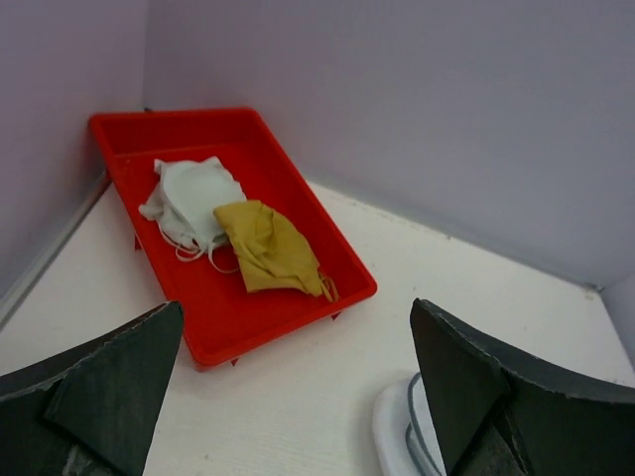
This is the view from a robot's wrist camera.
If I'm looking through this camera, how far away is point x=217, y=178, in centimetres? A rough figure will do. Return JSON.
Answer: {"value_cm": 67}
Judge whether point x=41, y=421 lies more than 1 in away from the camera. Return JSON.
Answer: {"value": true}
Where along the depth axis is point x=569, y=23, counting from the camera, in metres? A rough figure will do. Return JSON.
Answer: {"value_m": 0.59}
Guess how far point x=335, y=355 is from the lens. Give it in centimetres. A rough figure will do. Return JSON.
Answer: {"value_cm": 58}
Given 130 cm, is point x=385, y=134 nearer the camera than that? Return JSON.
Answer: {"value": true}
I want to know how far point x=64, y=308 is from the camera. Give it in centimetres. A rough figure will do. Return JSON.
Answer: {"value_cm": 48}
